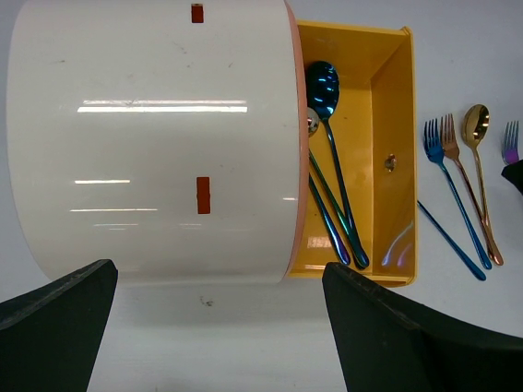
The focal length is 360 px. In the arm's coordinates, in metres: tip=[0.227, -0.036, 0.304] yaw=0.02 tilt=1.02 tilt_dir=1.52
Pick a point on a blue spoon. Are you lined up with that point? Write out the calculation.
Blue spoon: at (322, 88)
Where the gripper would land if lowered straight down: (208, 271)
Offset right in the image: about 0.111 m
Offset up in the image: about 0.178 m
Image right, in the arm's axes = (cos(yaw), sin(yaw)) = (cos(0.02), sin(0.02)) = (1.000, 0.020)
Image up, in the arm's axes = (-sin(yaw), cos(yaw)) = (-0.020, 1.000)
Move = offset right * image right + offset up * image up = 0.111 * (1.000, 0.020) + 0.178 * (-0.020, 1.000) = (0.107, 0.180) m
New position = tip + move = (0.227, -0.036) + (0.107, 0.180) = (0.334, 0.144) m
Distance to move = sqrt(0.107^2 + 0.180^2) = 0.209 m
Lined up (within 0.02 m)? 0.209 >= 0.02, so no
